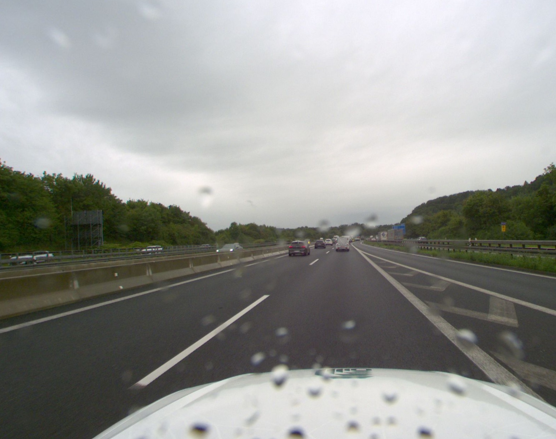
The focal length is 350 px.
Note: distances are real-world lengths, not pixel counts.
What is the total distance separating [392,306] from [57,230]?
66889 mm

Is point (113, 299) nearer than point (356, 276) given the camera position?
Yes

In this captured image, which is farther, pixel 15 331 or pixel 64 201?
pixel 64 201

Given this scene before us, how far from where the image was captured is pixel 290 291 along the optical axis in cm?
1041

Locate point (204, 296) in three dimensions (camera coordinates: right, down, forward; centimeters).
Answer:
(-195, 217, 1024)

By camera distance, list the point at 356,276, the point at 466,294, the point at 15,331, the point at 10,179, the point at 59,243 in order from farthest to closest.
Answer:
the point at 59,243
the point at 10,179
the point at 356,276
the point at 466,294
the point at 15,331

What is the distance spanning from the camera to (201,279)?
14.6 metres

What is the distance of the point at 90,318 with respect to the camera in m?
7.62

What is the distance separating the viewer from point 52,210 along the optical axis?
57.6 m

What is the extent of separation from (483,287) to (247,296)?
696 centimetres

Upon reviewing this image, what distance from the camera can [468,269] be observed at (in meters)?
14.5

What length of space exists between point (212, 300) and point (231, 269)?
397 inches

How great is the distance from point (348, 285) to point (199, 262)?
9.30 m

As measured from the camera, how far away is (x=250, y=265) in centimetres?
2197

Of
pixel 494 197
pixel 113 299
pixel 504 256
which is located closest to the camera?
pixel 113 299

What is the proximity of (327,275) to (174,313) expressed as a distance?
7995 millimetres

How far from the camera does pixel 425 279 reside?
11727mm

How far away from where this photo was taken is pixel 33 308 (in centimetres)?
881

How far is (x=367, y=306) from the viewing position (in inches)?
291

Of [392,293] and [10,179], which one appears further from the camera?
[10,179]

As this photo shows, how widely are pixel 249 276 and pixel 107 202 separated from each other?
6259cm

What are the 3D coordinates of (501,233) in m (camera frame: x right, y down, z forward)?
(34.72, 2.01, 48.52)

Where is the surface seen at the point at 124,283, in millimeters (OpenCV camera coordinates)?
(-4750, 2073, 12111)
